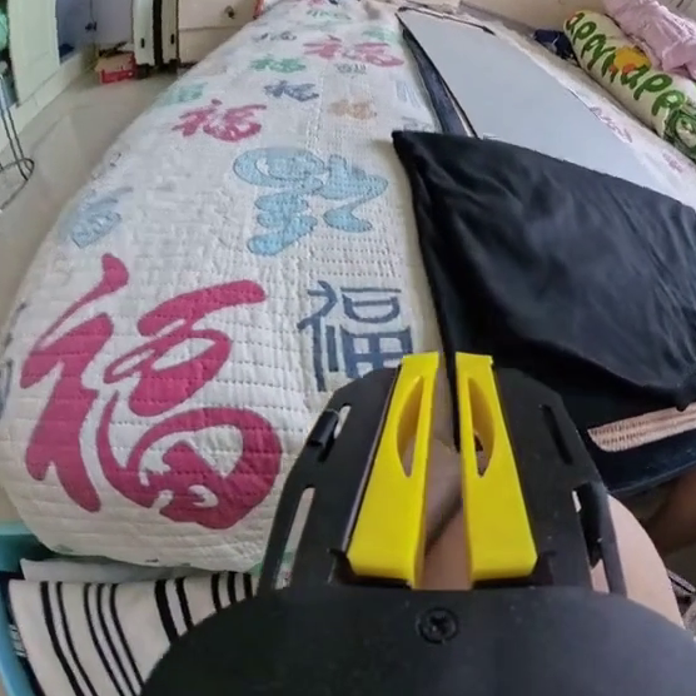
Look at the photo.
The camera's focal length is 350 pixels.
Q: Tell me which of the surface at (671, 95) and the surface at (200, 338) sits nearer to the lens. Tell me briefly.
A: It looks like the surface at (200, 338) is nearer.
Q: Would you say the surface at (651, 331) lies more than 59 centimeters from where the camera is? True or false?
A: false
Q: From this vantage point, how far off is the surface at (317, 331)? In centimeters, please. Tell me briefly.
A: It's 26.7 centimeters away.
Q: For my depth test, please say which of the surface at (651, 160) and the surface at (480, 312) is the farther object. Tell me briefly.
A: The surface at (651, 160).
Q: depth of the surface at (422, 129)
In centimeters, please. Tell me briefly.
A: Roughly 45.1 centimeters.
